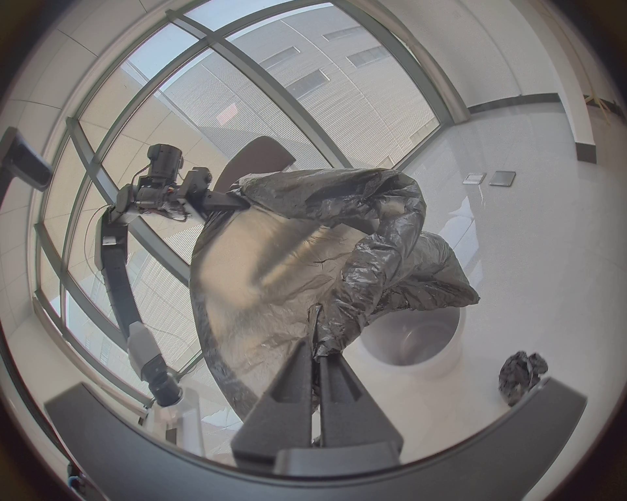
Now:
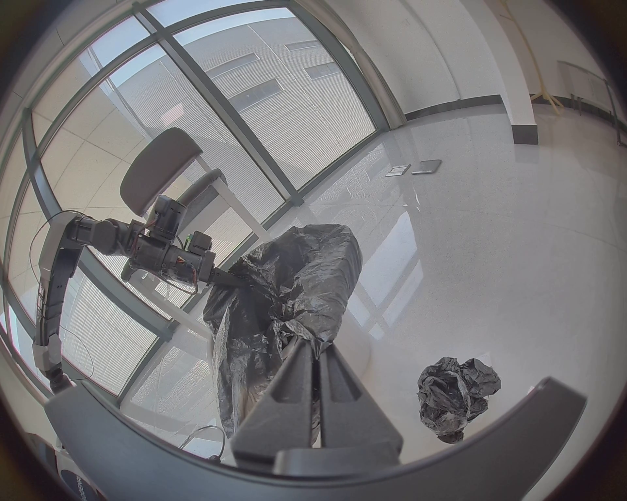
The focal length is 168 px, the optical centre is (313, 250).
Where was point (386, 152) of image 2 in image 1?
[453, 153]
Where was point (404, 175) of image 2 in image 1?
[481, 184]
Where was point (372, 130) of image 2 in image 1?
[436, 124]
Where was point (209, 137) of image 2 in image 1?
[281, 139]
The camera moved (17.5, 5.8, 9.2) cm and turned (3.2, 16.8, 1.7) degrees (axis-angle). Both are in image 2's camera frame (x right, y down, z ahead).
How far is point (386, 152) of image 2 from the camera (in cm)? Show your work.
Match in image 1: (453, 153)
Lens distortion: too large to triangulate
Depth by eye ≈ 110.0 cm
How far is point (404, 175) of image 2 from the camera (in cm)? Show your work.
Match in image 1: (481, 184)
Lens distortion: too large to triangulate
Depth by eye ≈ 71.6 cm
